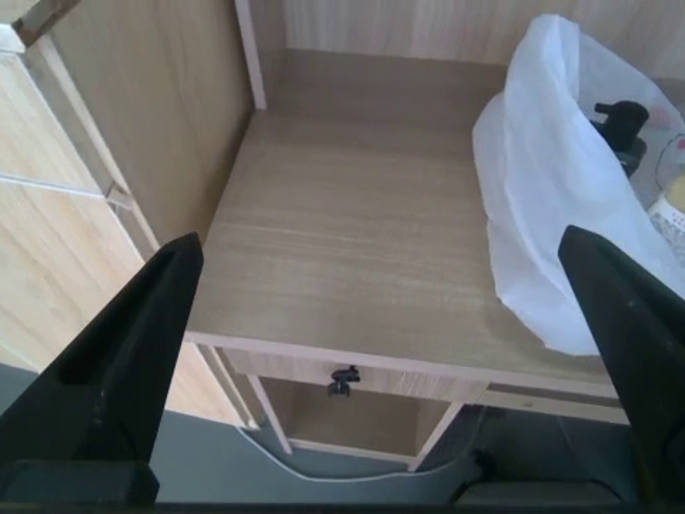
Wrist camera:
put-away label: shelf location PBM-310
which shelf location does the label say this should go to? PBM-310
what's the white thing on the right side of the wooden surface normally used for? it's a plastic bag, normally used for holding or carrying things.
Does pixel (x=443, y=102) appear closer to the camera than pixel (x=82, y=411) in this picture? No
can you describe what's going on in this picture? a gripper with two dark fingers is hovering over a light wood desk or cabinet surface. a white plastic bag with a few items inside sits on the right, and the rest of the surface is mostly empty. below it there's an open wooden compartment and a grey floor with a pale cable on it.
What distance separates the bag @ (x=564, y=186) from pixel (x=82, y=411)? Tell me briefly. My estimate is 15.7 inches.
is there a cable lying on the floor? yes, a pale cable runs along the floor.
Who's closer to the camera, the bag @ (x=564, y=186) or pixel (x=173, y=450)? Tell me briefly. The bag @ (x=564, y=186), I think.
